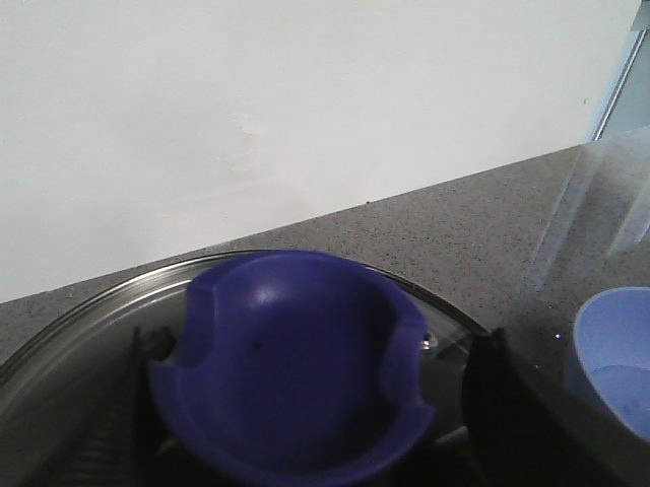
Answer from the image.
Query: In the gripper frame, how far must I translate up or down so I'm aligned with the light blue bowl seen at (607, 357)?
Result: 0.126 m down.
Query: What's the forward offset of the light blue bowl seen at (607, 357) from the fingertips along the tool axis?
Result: 0.178 m.
